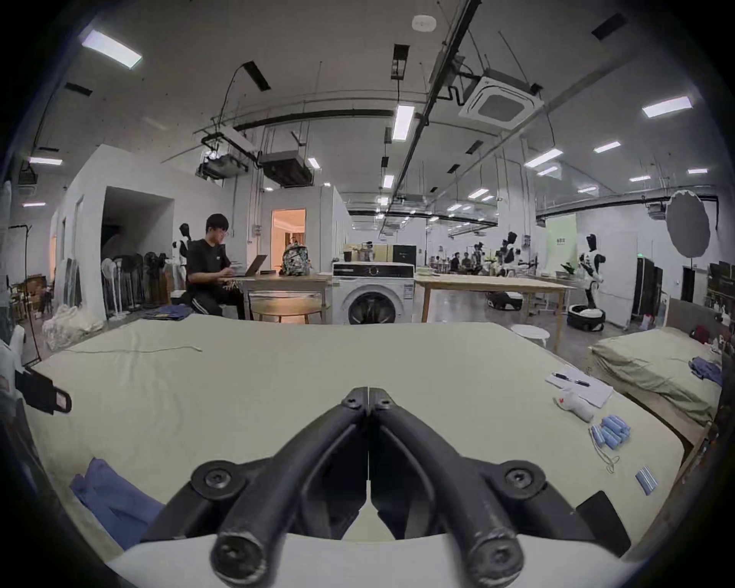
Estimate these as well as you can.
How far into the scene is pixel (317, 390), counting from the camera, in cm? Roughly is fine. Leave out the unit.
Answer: 50
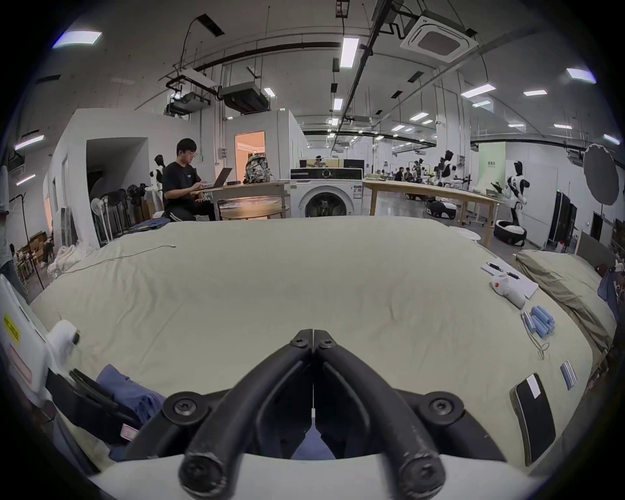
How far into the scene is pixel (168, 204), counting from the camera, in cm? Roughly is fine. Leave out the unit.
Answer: 147
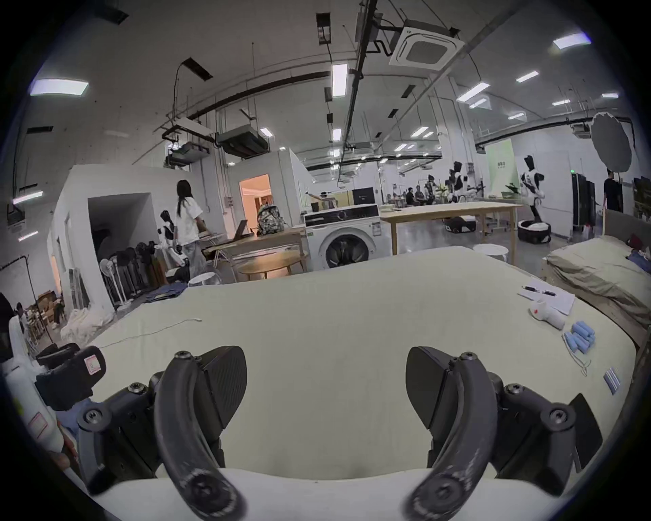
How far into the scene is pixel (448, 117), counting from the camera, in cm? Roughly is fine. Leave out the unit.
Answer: 432
